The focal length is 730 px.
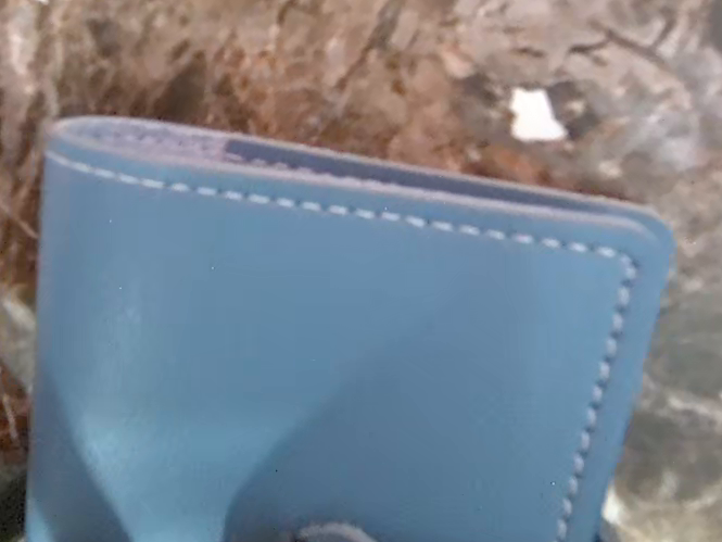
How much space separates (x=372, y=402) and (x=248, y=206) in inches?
1.05

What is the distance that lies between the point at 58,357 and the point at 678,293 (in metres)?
0.082

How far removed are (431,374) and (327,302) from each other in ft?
0.048

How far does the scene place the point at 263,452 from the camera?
94 mm

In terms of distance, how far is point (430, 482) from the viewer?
95 millimetres

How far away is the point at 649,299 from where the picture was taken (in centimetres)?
8.8

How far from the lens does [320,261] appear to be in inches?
3.33

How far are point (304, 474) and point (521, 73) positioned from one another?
0.178 feet

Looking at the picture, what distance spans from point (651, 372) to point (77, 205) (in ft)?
0.263

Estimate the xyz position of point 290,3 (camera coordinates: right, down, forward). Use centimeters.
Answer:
(-0.9, -3.2, 9.0)

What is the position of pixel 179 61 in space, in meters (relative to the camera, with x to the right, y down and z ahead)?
(-0.024, -0.026, 0.092)

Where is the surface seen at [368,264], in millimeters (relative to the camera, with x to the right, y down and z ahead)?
(0, -1, 85)

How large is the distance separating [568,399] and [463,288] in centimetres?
1.8

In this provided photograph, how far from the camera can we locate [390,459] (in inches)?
3.70

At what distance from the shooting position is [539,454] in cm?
9.4

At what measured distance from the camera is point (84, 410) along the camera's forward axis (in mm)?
92

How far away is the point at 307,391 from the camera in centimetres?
9.1

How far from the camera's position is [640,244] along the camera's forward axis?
0.283 feet
